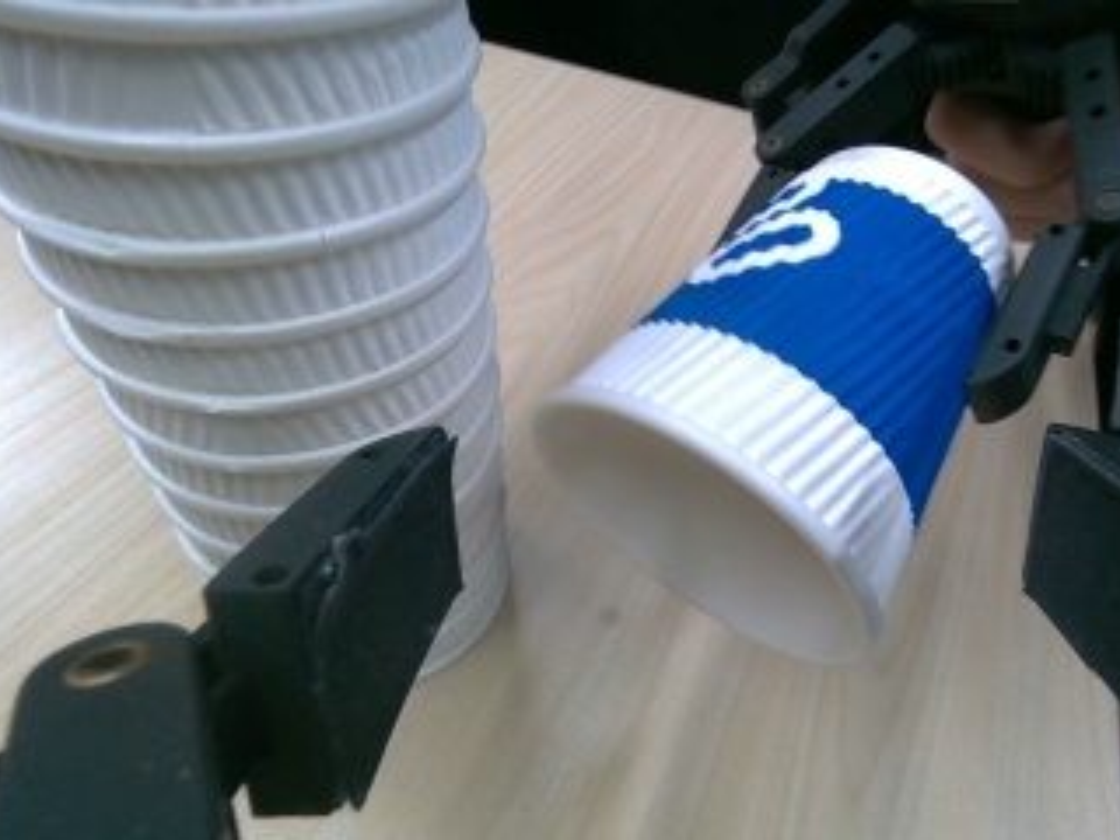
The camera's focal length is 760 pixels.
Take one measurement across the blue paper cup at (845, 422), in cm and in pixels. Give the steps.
True size ≈ 6.2 cm
Opposite edges: (706, 262), (922, 510)
Size in pixels = √((922 − 706)² + (510 − 262)²) = 329 px
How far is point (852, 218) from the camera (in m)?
0.147
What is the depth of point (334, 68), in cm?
10.2
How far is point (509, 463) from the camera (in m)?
0.267
